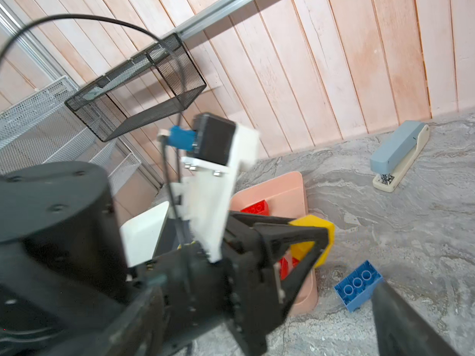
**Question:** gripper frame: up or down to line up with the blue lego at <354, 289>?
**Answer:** down

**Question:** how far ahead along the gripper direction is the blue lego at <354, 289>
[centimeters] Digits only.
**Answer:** 17.8

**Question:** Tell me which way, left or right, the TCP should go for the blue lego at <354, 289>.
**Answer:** right

